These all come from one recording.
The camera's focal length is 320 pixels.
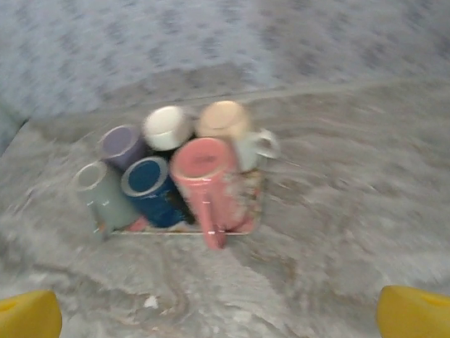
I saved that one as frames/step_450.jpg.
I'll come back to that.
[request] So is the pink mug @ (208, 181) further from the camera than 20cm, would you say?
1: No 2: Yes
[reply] 2
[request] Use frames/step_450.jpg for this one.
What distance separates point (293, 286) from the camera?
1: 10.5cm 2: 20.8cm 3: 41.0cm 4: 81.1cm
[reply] 3
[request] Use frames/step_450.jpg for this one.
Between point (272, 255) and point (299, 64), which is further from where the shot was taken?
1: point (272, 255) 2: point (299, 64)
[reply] 2
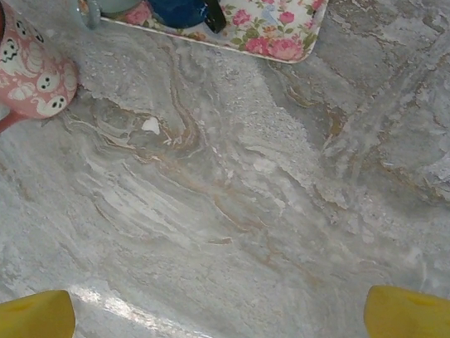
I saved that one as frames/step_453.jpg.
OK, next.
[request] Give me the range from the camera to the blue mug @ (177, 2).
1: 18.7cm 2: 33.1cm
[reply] 2
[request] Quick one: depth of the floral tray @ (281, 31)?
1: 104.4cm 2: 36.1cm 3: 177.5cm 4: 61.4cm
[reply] 2
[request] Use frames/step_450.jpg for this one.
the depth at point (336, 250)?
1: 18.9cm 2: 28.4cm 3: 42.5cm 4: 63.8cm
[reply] 3
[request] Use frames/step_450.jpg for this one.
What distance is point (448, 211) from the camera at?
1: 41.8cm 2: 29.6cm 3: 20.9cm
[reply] 1
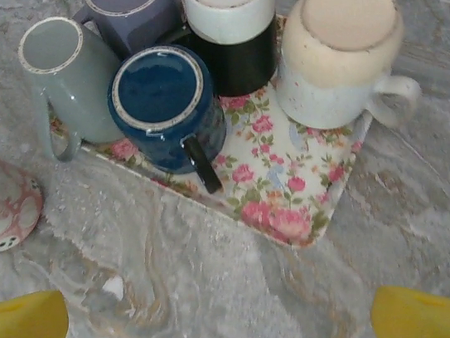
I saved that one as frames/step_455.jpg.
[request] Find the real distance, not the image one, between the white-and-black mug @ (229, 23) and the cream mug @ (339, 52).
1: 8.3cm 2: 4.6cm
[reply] 1
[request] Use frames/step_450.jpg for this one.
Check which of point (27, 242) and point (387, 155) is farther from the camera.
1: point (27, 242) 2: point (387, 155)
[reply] 1
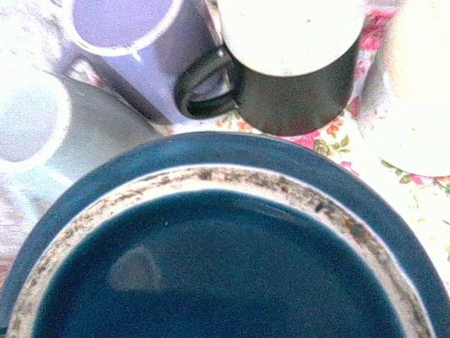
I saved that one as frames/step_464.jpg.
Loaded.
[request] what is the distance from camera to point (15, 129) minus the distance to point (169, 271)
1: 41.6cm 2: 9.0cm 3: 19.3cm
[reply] 2
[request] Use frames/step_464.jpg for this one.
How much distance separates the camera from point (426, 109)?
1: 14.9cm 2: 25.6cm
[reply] 1
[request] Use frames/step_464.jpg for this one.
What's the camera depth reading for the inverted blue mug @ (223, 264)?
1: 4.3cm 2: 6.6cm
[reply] 2
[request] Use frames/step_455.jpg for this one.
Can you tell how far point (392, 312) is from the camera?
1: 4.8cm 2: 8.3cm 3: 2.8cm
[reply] 2
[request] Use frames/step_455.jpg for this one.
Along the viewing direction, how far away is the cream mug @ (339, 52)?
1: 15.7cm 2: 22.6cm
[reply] 2
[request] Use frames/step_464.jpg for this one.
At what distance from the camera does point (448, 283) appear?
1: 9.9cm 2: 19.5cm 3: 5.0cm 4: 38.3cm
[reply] 2
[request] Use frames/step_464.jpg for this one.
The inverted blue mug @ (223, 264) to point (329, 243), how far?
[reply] 2.2cm.
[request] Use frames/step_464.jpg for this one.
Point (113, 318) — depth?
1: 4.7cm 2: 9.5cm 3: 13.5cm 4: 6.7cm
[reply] 4
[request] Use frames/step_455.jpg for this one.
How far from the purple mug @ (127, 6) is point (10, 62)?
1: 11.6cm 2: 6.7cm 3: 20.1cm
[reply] 3
